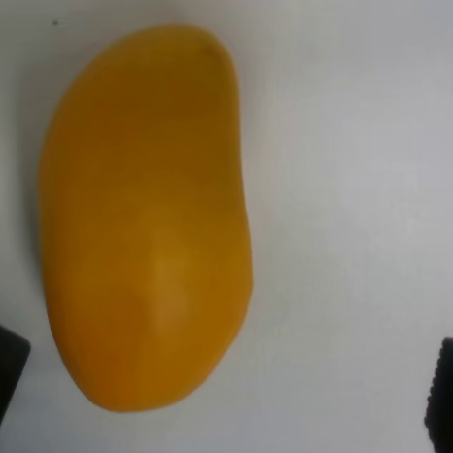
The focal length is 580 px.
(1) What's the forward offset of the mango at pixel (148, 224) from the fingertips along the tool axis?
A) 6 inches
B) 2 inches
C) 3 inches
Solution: B
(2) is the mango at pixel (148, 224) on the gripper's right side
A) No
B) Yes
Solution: A
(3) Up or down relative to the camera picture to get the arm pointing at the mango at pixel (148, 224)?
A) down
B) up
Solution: B
